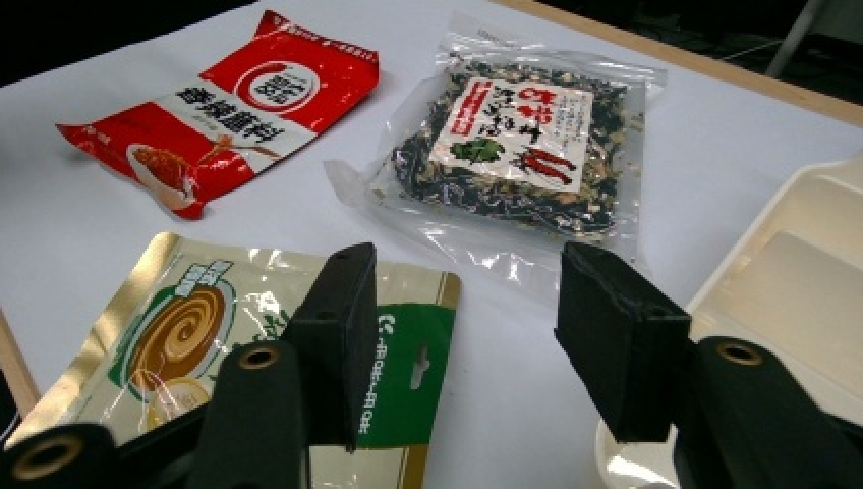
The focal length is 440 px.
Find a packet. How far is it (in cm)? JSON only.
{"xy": [505, 178], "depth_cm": 28.3}
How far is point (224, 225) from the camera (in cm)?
28.5
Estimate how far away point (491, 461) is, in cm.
19.1
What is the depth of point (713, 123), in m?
0.341
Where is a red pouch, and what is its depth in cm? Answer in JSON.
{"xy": [192, 141], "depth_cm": 31.8}
